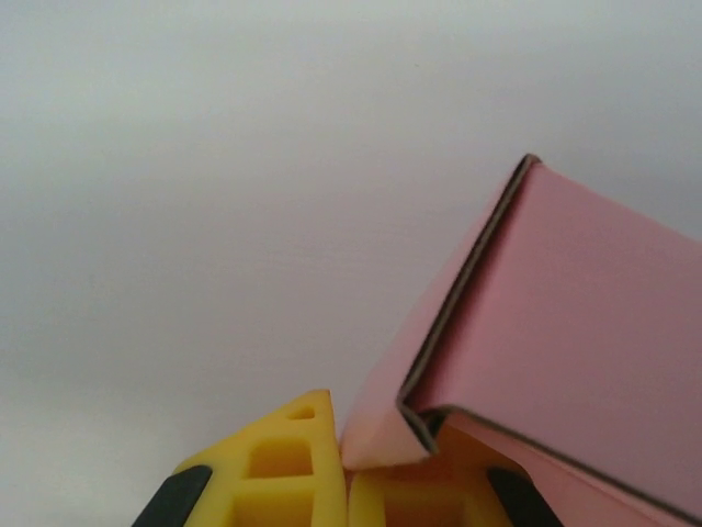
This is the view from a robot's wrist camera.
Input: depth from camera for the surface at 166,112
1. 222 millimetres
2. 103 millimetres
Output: 1
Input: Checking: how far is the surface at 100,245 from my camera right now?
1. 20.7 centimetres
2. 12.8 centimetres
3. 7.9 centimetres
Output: 1
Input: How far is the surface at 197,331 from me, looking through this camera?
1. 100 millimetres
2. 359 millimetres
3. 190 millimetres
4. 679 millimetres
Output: 3
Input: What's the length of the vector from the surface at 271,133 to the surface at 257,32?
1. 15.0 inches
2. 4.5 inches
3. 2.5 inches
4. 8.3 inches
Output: 3
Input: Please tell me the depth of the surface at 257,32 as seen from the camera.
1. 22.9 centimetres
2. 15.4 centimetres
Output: 1
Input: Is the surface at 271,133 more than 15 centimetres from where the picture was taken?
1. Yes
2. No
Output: 1
